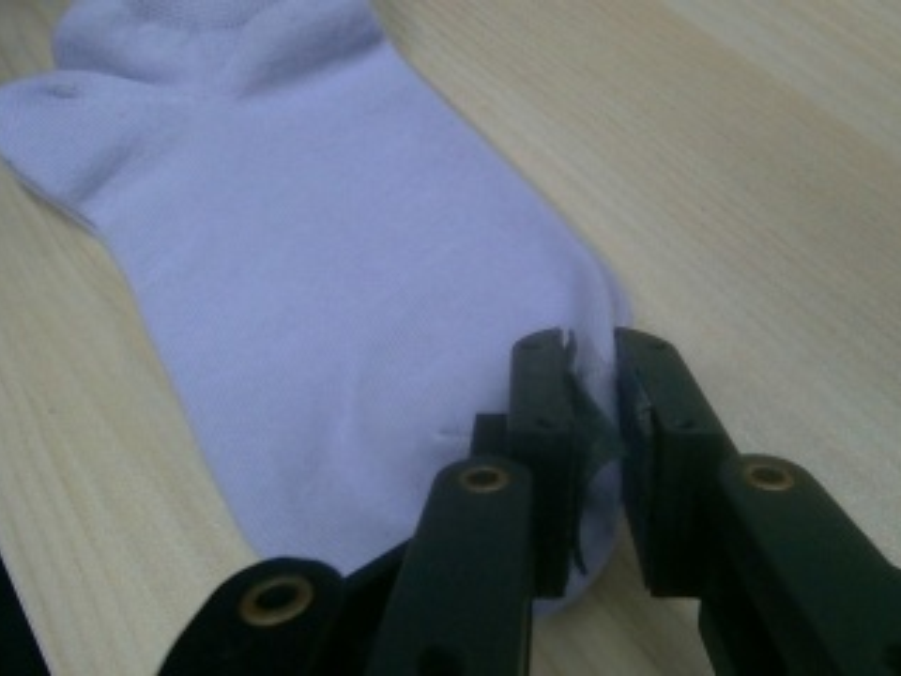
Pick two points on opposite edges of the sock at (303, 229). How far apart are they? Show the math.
Real size ≈ 7.9 cm
Edges: (149, 330), (466, 125)
Apparent size = √((466 - 149)² + (330 - 125)²) = 378 px
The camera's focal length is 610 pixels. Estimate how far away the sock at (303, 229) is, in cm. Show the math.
Depth = focal length × real size / apparent size = 610 × 7.9 / 378 = 12.7 cm
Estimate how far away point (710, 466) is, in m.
0.07
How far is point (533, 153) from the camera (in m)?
0.14
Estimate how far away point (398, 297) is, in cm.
11.0
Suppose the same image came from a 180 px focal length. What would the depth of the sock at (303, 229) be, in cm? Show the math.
Depth = focal length × real size / apparent size = 180 × 7.9 / 378 = 3.8 cm
